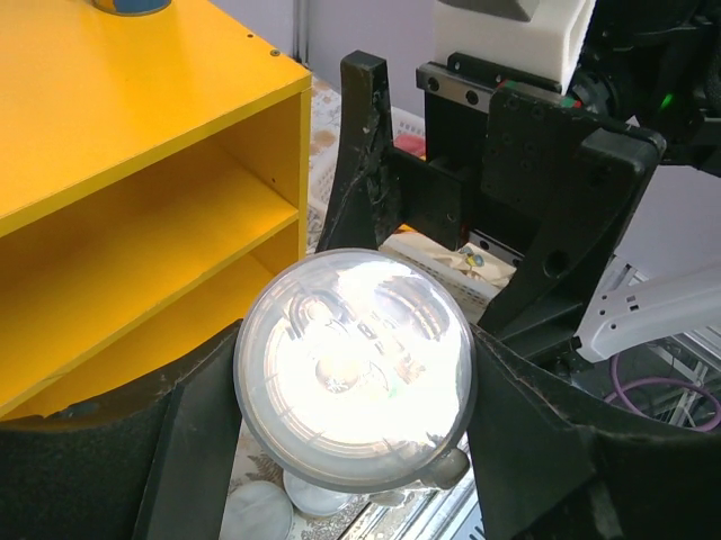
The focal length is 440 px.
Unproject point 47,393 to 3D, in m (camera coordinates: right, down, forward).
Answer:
(-0.366, 0.136, 0.502)

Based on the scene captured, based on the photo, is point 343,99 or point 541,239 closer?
point 541,239

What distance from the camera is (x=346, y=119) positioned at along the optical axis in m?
0.201

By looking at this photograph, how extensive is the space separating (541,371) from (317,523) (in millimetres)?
459

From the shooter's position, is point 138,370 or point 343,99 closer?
point 343,99

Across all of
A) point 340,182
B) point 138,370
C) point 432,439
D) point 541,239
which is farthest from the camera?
point 138,370

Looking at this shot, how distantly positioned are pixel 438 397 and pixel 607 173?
0.085m

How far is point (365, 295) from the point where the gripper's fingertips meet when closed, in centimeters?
3.1

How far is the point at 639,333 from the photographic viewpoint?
1.417 ft

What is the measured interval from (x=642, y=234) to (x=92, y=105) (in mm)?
759

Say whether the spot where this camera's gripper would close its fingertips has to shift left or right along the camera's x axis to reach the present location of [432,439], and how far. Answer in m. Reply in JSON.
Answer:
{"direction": "right", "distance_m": 0.021}

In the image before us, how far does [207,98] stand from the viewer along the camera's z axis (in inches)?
12.30

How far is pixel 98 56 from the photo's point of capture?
0.323 m

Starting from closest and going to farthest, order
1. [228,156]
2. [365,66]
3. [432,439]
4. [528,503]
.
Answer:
1. [528,503]
2. [432,439]
3. [365,66]
4. [228,156]

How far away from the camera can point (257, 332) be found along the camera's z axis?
115mm

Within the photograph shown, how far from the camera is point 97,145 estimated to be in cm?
27.5

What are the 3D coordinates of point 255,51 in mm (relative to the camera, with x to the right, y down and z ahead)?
(-87, -182, 350)

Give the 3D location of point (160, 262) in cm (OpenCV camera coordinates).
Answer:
(-19.0, -1.3, 40.8)

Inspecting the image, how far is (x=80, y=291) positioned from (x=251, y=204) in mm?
178

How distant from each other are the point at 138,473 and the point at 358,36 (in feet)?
3.076

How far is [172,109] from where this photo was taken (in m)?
0.302

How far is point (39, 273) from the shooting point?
38.5 cm

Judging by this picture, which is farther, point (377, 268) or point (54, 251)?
point (54, 251)

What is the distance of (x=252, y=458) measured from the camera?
1.647 ft

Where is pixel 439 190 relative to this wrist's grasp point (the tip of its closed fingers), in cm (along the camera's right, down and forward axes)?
(4.1, -6.1, 6.6)

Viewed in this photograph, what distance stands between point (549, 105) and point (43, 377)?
0.392 m

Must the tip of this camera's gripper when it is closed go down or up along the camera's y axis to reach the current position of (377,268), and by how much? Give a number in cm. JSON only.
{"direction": "up", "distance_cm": 2.1}
